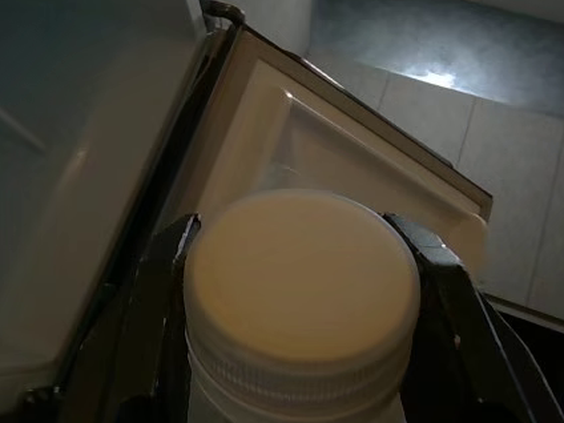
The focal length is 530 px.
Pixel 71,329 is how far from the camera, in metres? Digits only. 0.542
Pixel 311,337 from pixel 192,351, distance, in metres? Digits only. 0.017
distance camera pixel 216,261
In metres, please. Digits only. 0.079
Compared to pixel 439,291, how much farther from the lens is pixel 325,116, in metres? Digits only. 0.547
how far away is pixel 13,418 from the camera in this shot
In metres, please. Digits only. 0.442
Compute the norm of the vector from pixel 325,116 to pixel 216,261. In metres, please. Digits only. 0.561
